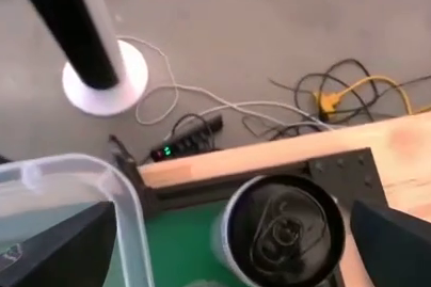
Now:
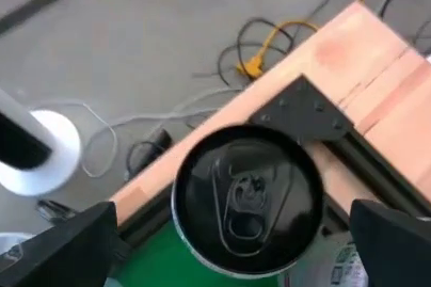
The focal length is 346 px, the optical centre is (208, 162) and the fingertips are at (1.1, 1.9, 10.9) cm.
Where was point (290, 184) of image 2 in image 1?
[319, 238]
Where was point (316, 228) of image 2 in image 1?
[320, 280]
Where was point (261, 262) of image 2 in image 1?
[266, 281]
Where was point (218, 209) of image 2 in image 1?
[259, 228]
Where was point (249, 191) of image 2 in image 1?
[287, 228]
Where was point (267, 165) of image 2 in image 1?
[308, 216]
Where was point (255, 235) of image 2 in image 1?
[275, 260]
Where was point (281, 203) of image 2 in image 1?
[305, 248]
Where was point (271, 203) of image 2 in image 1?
[299, 245]
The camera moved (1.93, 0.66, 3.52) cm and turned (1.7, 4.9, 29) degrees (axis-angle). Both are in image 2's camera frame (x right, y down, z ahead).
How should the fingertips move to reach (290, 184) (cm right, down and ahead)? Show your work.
Match in image 1: (319, 238)
Lens distortion: small
Without the rotation = (319, 238) rotated by (-1.7, -4.9, -29) degrees = (313, 191)
Disparity in x = 313 - 290 = 23 px
Pixels from centre = 313 - 208 = 105 px
Depth = (focal length · move right - pixels from centre · move ahead) / disparity = (346 · 1.93 - 105 · 3.52) / 23 = (667.78 - 369.6) / 23 = 298.18 / 23 = 13.0 cm
Right of the camera = (x - centre x) · depth / focal length = (290 - 208) · 13.0 / 346 = 3.1 cm
Down from the camera = (y - centre y) · depth / focal length = (184 - 162) · 13.0 / 346 = 0.8 cm
Offset = (right, down, depth) - fingertips = (3.1, 0.8, 13.0) - (1.1, 1.9, 10.9) = (2.0, -1.1, 2.1) cm
Between the fingers? no
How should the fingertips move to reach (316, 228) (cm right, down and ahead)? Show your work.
Match in image 1: (320, 280)
Lens distortion: small
Without the rotation = (320, 280) rotated by (-1.7, -4.9, -29) degrees = (334, 227)
Disparity in x = 334 - 316 = 18 px
Pixels from centre = 334 - 208 = 126 px
Depth = (focal length · move right - pixels from centre · move ahead) / disparity = (346 · 1.93 - 126 · 3.52) / 18 = (667.78 - 443.52) / 18 = 224.26 / 18 = 12.5 cm
Right of the camera = (x - centre x) · depth / focal length = (316 - 208) · 12.5 / 346 = 3.9 cm
Down from the camera = (y - centre y) · depth / focal length = (228 - 162) · 12.5 / 346 = 2.4 cm
Offset = (right, down, depth) - fingertips = (3.9, 2.4, 12.5) - (1.1, 1.9, 10.9) = (2.8, 0.5, 1.6) cm
Between the fingers? maybe
